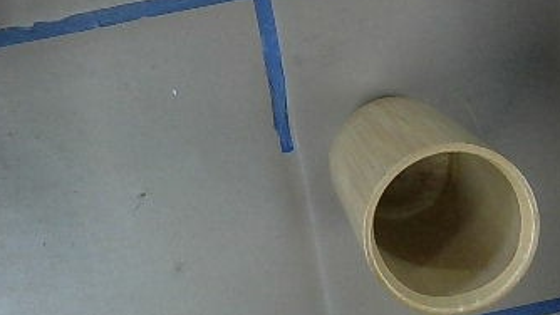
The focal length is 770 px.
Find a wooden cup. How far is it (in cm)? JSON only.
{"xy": [440, 211], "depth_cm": 45.2}
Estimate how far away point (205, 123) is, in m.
0.46
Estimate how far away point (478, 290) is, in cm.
36.3
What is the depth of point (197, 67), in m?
0.46
